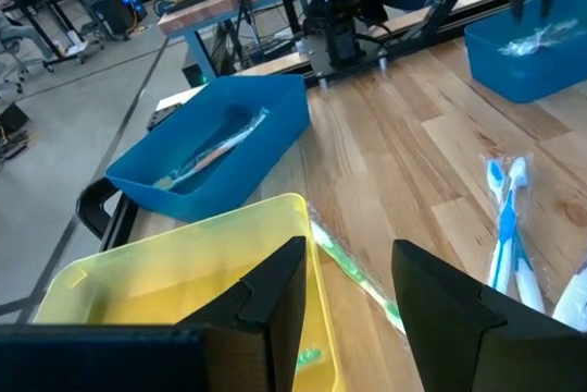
Prompt: Does the yellow bin @ [146, 282] lie closer than 200 mm to the tips of the claw?
Response: No.

Prompt: Vertical offset of the toothbrush @ [569, 314] w.r.t. gripper axis, tool frame. Measure in millimeters.
Response: 99 down

Prompt: Is the toothbrush @ [569, 314] left or right of the gripper, and by how much? Measure in millimeters.
Response: 160 right

